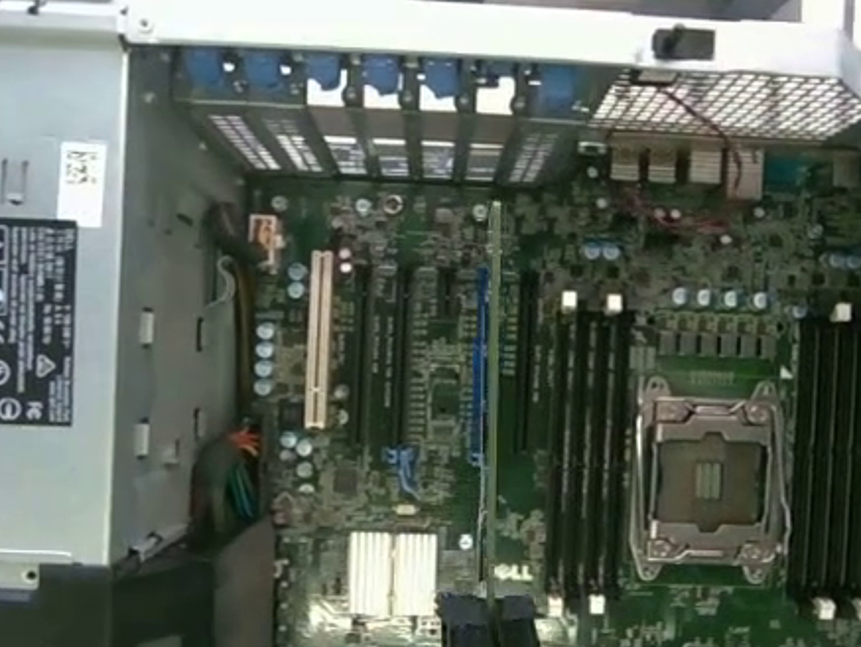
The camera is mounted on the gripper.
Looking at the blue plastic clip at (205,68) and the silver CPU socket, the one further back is the silver CPU socket.
